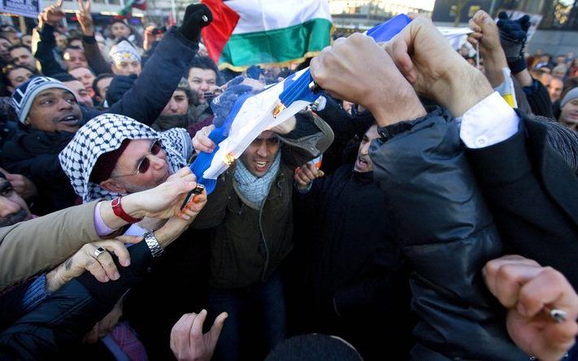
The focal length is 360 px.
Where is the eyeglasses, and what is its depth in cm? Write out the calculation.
Location: (145, 159)
Edge pixels: (117, 177), (160, 142)
Apparent span = sqrt((160 - 117)^2 + (177 - 142)^2) = 55 px
Physical span: about 13.6 cm
Depth = focal length * physical span / apparent span = 360 * 13.6 / 55 = 89.0 cm
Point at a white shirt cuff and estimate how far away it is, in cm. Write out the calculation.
Location: (488, 123)
Edge pixels: (461, 138), (512, 109)
Apparent span = sqrt((512 - 461)^2 + (138 - 109)^2) = 59 px
Physical span: about 7.9 cm
Depth = focal length * physical span / apparent span = 360 * 7.9 / 59 = 48.2 cm
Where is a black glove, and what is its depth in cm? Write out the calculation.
Location: (514, 40)
Edge pixels: (506, 14), (517, 72)
Apparent span = sqrt((517 - 506)^2 + (72 - 14)^2) = 59 px
Physical span: about 18.4 cm
Depth = focal length * physical span / apparent span = 360 * 18.4 / 59 = 112.3 cm
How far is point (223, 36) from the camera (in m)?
1.220
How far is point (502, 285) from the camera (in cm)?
44.3
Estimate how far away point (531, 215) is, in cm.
47.3
